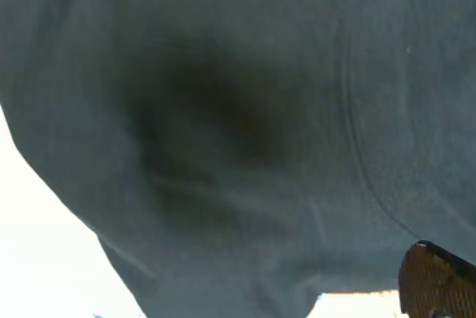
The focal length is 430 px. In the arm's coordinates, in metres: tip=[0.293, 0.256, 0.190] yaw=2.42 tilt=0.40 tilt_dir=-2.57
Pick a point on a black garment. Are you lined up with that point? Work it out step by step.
Black garment: at (284, 32)
Going straight down, the gripper lands at: (176, 173)
Offset right in the image ≈ 0.040 m
Offset up in the image ≈ 0.057 m
Image right, in the arm's axes = (cos(yaw), sin(yaw)) = (cos(2.42), sin(2.42)) = (-0.751, 0.661)
Image up, in the arm's axes = (-sin(yaw), cos(yaw)) = (-0.661, -0.751)
Move = offset right × image right + offset up × image up = 0.040 × (-0.751, 0.661) + 0.057 × (-0.661, -0.751) = (-0.068, -0.016) m
Goal = tip + move = (0.293, 0.256) + (-0.068, -0.016) = (0.225, 0.240) m
Distance to move = √((-0.068)² + (-0.016)²) = 0.070 m
Lined up (within 0.02 m)? 0.070 ≥ 0.02, so no
